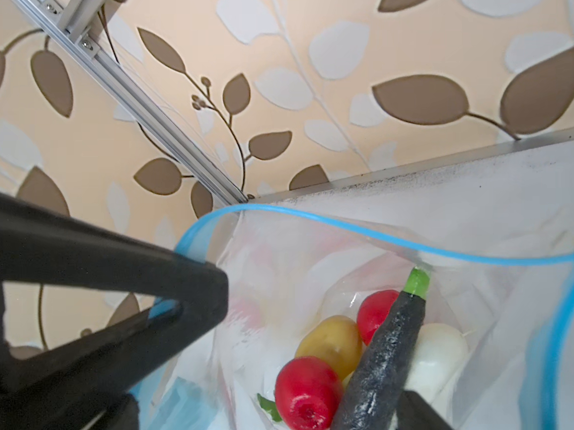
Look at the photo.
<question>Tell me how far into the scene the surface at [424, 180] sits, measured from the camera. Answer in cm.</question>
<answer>46.1 cm</answer>
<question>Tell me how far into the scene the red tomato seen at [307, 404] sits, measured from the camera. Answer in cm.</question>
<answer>28.1 cm</answer>
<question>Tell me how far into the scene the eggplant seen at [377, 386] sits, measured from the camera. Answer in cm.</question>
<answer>24.8 cm</answer>
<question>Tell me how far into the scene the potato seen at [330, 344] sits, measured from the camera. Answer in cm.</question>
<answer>33.4 cm</answer>
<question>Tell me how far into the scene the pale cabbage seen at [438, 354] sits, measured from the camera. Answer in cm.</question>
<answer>27.5 cm</answer>
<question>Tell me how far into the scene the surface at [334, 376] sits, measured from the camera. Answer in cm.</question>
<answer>30.4 cm</answer>
